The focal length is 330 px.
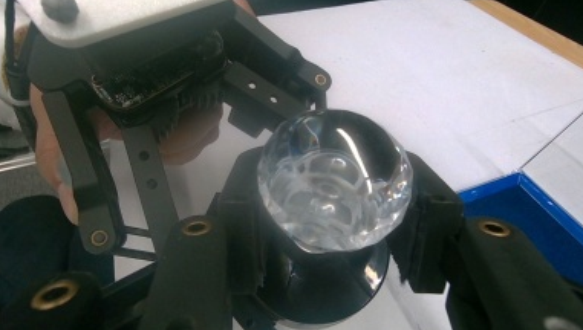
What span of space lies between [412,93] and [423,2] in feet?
0.772

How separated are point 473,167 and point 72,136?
26.8 centimetres

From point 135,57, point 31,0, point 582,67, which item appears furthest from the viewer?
point 582,67

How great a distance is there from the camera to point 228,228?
7.7cm

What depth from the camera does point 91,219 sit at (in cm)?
10.5

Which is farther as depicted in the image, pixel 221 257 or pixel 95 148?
pixel 95 148

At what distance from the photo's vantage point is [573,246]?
20.1 centimetres

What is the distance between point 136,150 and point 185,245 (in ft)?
0.198

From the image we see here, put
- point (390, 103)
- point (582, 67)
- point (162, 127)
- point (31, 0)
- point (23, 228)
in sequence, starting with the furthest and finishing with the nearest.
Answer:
point (582, 67) > point (390, 103) > point (23, 228) > point (162, 127) > point (31, 0)

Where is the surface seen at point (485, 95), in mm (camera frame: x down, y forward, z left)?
(-70, 330, -196)

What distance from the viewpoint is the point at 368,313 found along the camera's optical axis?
0.186 metres

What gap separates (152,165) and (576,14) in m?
1.561

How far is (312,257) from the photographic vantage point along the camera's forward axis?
0.083 metres

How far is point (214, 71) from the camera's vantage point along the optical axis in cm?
12.3

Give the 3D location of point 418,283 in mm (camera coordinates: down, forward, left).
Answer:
(29, 80, -31)

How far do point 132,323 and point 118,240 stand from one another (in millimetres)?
54

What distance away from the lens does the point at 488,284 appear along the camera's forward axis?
0.058 m

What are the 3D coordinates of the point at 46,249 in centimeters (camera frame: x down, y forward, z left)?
(6.0, 23.7, 17.4)

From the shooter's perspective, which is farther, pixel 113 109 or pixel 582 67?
pixel 582 67

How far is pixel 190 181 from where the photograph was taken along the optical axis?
9.74 inches

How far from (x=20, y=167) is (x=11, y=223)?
1.109 meters

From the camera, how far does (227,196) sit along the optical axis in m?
0.080

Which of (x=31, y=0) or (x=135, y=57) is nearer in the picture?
(x=31, y=0)
